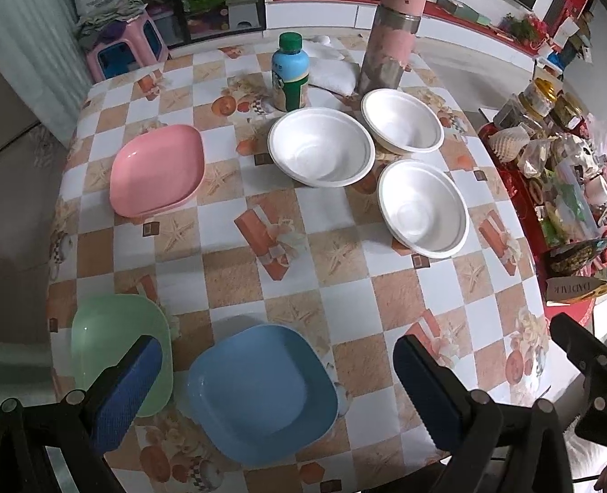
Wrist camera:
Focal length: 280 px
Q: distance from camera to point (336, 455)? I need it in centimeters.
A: approximately 24.0 centimeters
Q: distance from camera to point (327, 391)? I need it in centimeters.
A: approximately 25.1 centimeters
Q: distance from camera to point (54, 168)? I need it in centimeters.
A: approximately 91.6 centimeters
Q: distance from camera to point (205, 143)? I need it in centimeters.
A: approximately 35.5 centimeters
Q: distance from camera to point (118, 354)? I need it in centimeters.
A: approximately 24.6 centimeters
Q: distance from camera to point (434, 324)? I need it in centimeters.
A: approximately 29.9 centimeters
